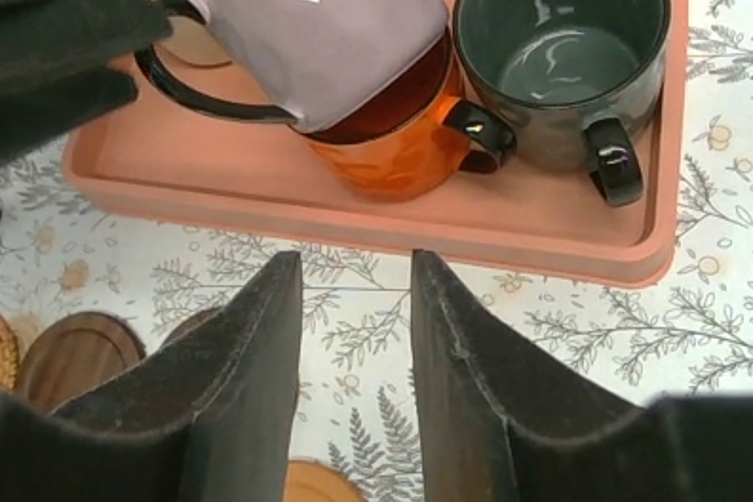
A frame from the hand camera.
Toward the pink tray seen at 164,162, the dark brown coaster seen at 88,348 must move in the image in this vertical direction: up.
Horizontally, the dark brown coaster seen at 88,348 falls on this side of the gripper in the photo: left
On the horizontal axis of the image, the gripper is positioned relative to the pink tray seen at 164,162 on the right.
